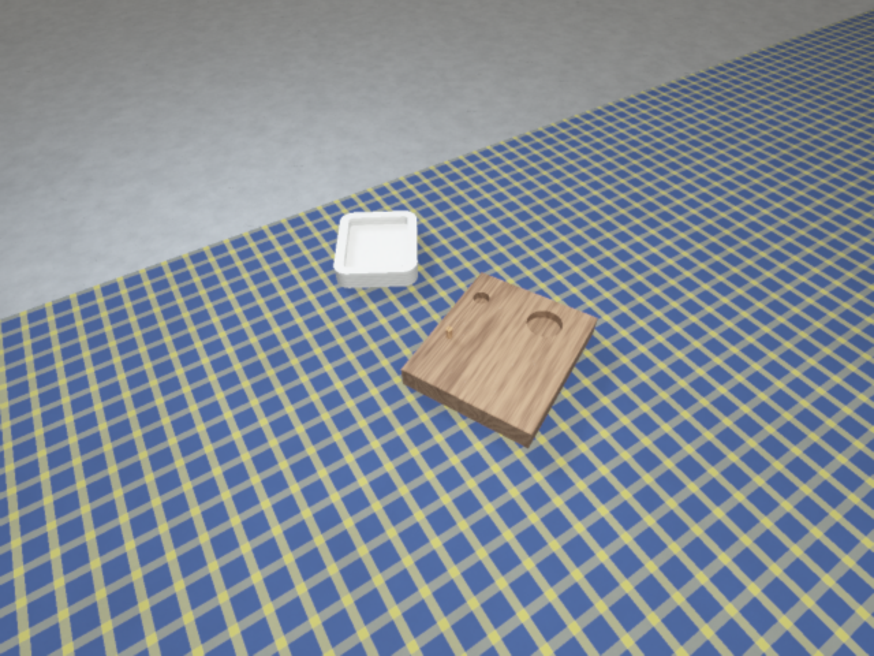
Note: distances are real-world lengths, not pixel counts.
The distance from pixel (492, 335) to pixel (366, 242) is 14.9 centimeters.
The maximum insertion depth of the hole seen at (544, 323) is 0.7 centimeters.
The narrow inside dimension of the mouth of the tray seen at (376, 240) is 5.0 centimeters.
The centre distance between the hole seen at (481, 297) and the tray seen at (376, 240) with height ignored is 10.7 centimeters.
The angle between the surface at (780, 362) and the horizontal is 0 deg.
